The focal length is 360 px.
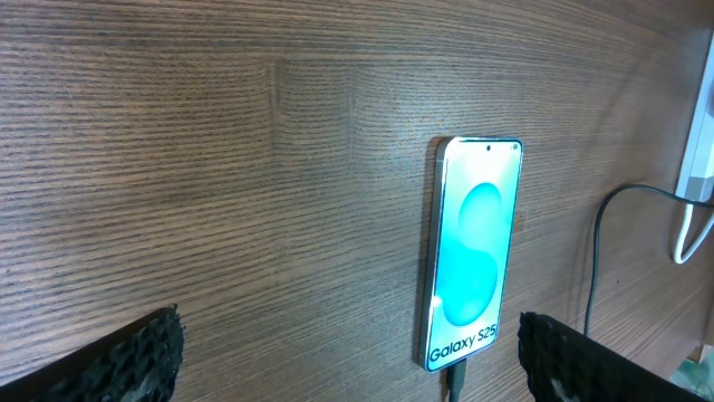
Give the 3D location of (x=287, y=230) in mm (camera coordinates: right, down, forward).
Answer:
(-30, 12, 157)

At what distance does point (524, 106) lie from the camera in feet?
0.77

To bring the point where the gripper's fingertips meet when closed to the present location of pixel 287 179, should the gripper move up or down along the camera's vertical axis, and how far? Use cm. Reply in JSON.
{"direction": "up", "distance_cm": 4.3}

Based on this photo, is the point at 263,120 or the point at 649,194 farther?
the point at 649,194

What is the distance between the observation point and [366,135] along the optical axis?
170mm

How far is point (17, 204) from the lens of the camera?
0.11 meters

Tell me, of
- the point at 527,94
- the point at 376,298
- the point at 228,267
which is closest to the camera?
the point at 228,267

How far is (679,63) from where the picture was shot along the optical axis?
36.8cm

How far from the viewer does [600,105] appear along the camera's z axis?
0.29m

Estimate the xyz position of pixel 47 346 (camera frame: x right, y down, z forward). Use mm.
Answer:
(-102, 47, 118)

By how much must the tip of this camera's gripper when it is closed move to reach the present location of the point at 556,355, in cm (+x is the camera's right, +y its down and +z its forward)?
(4.7, 0.2, -1.2)

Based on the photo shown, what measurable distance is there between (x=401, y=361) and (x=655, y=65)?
35.9 centimetres

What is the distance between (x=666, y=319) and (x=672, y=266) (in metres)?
0.10

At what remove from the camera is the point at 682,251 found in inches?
20.41

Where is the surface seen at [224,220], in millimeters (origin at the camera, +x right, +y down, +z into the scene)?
(-52, 7, 142)

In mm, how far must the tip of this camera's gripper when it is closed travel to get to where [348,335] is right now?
101

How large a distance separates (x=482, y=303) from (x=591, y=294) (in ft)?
0.62

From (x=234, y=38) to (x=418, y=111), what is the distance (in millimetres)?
95

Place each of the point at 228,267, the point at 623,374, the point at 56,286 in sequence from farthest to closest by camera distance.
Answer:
the point at 228,267 → the point at 56,286 → the point at 623,374

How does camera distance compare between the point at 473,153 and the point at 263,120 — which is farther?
the point at 473,153

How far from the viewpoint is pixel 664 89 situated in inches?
14.15

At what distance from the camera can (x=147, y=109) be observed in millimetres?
120

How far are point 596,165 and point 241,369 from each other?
31.6cm

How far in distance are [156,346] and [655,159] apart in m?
0.48

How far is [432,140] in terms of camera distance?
195 millimetres

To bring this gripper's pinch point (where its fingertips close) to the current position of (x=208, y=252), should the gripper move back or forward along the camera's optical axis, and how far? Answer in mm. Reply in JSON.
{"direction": "forward", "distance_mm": 45}

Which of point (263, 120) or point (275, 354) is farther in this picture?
point (275, 354)
